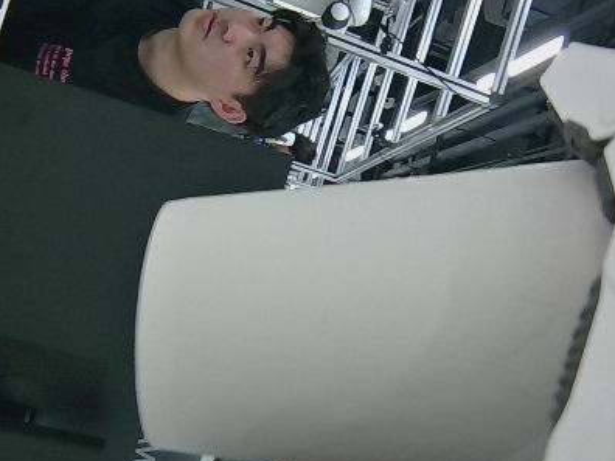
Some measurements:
[request] Distance of the spot at pixel (243, 233) from the lens? Measure in centimeters. Reply in plain English.
[reply] Around 13.7 cm.
[request] In this picture, how far from the camera is the spot at pixel (317, 370)? Measure in centimeters. Reply in plain English.
[reply] Approximately 12.4 cm.
[request] Between the spot at pixel (95, 272) and the spot at pixel (6, 244), what's the distance? Measure in centimeters. Reply in plain English.
[reply] It's about 7.2 cm.
